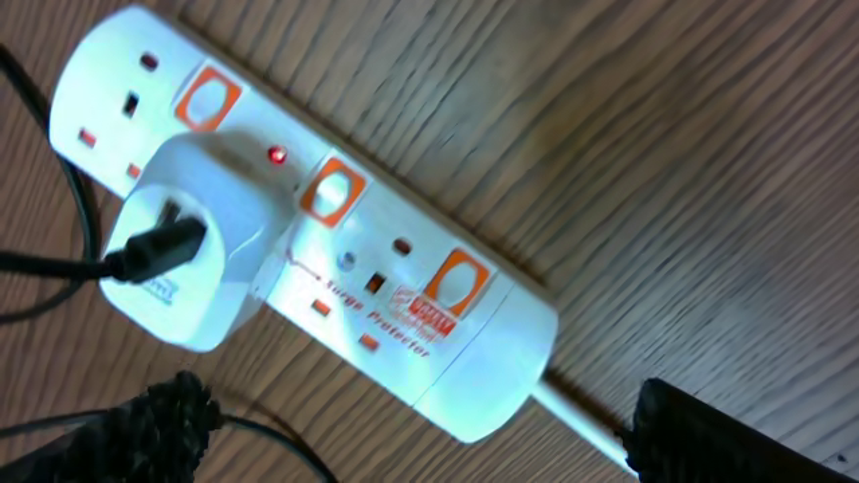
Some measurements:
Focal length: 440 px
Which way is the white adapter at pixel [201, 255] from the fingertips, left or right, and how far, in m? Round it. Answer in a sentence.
With respect to the gripper tips, the lateral displacement of the white adapter at pixel [201, 255] is 0.07 m left.
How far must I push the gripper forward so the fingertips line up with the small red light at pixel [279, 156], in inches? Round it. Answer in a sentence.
The approach depth from the fingertips to the small red light at pixel [279, 156] is about 3 in.
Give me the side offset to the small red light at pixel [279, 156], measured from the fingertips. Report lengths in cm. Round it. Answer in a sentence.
The TCP must translate sideways to align with the small red light at pixel [279, 156], by 5 cm left.
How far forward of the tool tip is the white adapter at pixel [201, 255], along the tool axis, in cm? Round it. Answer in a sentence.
Projected onto the approach axis, the distance from the fingertips to the white adapter at pixel [201, 255] comes to 4 cm.
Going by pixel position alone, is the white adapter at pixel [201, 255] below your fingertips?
No.
